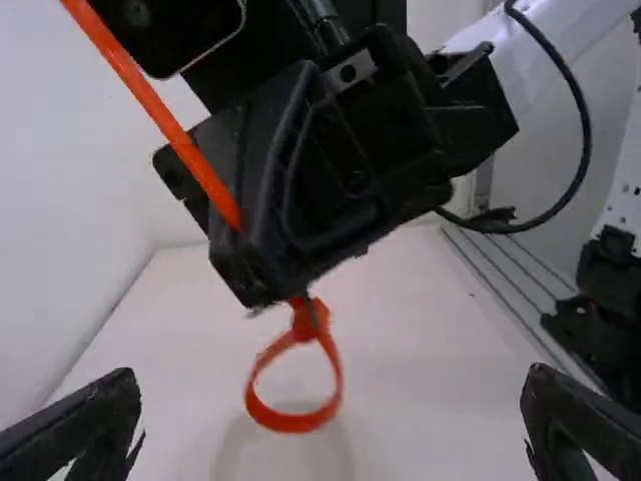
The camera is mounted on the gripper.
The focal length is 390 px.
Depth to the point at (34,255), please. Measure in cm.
55 cm.
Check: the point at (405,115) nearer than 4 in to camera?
No.
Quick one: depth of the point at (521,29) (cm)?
23 cm.
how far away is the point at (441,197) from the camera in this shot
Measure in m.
0.14 m.
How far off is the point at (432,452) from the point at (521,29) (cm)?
39 cm.
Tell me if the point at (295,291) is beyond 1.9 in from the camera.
Yes.
